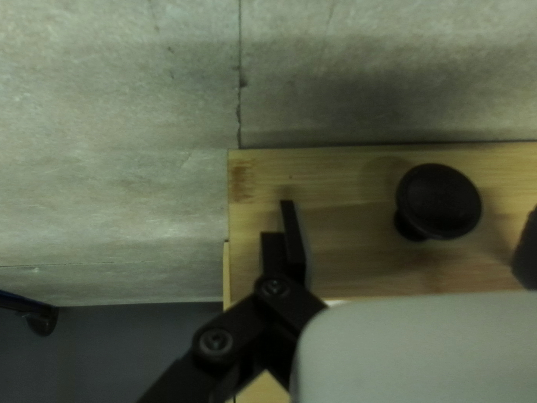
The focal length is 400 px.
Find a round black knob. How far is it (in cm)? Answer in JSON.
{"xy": [438, 214], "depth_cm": 15.0}
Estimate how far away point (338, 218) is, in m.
0.168
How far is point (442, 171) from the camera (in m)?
0.156
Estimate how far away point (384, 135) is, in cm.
17.8
